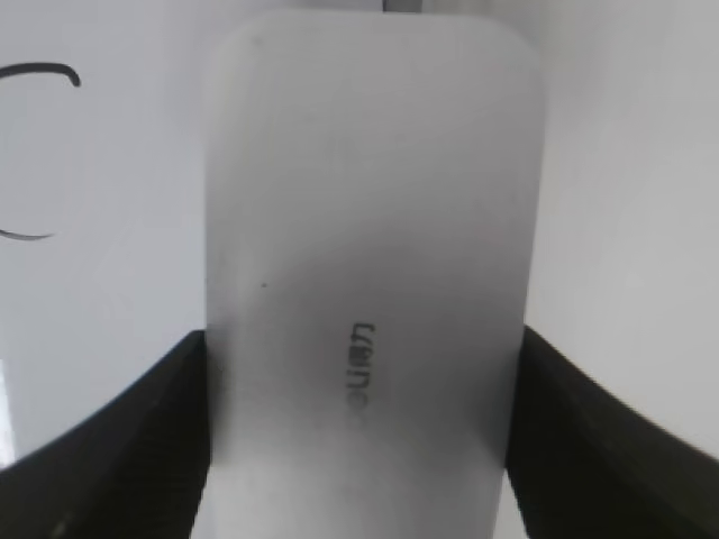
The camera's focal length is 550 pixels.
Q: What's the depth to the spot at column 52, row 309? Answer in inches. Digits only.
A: 8.3
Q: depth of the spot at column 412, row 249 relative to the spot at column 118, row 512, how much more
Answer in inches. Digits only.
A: 1.5
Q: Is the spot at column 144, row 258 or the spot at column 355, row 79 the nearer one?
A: spot at column 355, row 79
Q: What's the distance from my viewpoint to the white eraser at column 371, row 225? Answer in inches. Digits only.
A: 4.1
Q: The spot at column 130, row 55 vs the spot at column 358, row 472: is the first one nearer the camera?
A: No.
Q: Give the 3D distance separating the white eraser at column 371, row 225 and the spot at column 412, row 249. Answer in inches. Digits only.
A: 0.4
